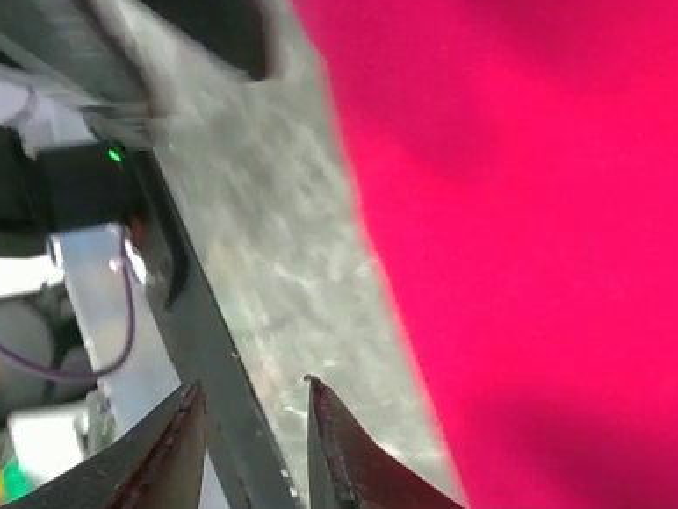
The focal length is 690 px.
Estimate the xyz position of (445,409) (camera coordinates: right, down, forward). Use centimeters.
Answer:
(3.4, 5.0, 22.4)

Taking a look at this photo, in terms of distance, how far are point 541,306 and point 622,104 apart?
0.053 metres

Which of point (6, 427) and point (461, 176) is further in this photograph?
point (6, 427)

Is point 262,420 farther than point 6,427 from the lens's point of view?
No

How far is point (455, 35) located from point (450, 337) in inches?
3.40

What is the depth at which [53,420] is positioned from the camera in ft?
7.597

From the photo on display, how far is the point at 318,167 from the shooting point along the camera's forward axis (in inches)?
10.51

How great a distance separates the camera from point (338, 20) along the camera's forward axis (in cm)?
23.5

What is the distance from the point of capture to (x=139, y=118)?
11.4 centimetres

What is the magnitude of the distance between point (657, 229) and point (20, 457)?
8.289 feet

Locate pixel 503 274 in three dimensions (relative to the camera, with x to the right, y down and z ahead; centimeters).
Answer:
(4.4, 0.6, 18.9)

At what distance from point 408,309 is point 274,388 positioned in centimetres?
14.5

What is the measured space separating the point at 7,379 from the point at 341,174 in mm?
2655

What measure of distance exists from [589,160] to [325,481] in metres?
0.102

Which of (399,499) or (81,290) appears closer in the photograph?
(399,499)

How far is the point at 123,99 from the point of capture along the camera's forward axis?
0.113 m

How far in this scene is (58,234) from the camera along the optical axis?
46.2 centimetres

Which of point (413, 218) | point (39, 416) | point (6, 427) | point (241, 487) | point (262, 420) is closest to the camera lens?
point (413, 218)

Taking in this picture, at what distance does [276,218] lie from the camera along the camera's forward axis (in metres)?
0.310

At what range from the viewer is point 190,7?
0.446 feet

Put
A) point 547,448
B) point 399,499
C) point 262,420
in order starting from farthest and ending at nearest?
point 262,420
point 547,448
point 399,499

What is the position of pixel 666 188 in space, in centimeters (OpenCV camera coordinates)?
(6.5, -1.3, 14.4)

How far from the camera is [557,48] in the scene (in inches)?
6.33
